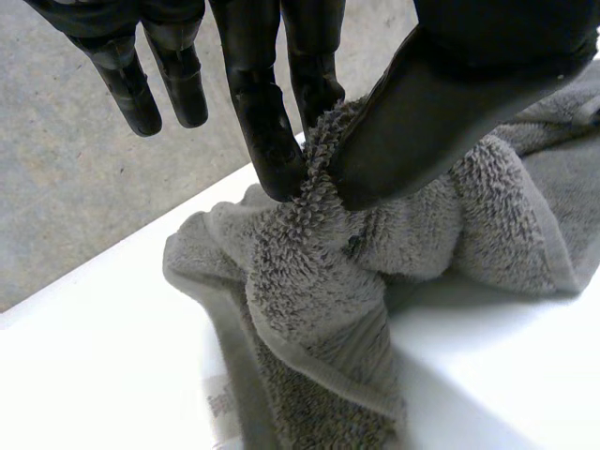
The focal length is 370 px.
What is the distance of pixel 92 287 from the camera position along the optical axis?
48.5 cm

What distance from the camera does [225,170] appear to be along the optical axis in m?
0.69

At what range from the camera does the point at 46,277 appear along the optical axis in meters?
0.60

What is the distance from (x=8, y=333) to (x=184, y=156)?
363 mm

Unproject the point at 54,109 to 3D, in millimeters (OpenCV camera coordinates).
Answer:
(-375, -181, 556)

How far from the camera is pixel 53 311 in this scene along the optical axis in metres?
0.47

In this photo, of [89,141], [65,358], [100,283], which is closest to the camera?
[65,358]

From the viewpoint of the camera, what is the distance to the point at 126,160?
2.014ft

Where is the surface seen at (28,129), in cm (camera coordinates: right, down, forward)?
(-40.8, -14.7, 54.6)

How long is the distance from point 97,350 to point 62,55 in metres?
0.46

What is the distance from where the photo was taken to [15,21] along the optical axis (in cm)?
51.6

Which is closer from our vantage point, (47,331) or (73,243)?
(47,331)

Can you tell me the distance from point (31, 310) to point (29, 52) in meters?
0.37

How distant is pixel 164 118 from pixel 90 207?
193mm

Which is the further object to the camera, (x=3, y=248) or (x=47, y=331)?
(x=3, y=248)

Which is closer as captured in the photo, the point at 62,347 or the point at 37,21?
the point at 62,347

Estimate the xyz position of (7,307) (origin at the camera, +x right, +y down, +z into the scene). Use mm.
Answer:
(-466, 126, 580)

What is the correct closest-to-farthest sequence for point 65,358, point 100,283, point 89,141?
point 65,358 → point 100,283 → point 89,141

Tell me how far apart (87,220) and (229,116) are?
302mm

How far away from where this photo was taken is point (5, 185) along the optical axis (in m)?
0.55

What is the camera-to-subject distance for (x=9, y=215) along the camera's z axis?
21.93 inches

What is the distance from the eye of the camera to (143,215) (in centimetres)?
64.4

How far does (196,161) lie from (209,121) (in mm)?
76
